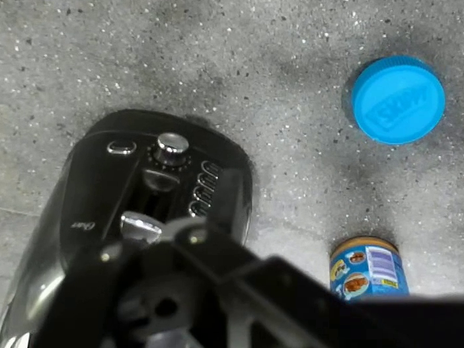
### What gripper opening do I need for the round blue cap? A rough figure will do.
It's about 7 cm across.

### So how far away from us is the round blue cap in this picture? A rough figure will do.
38 cm.

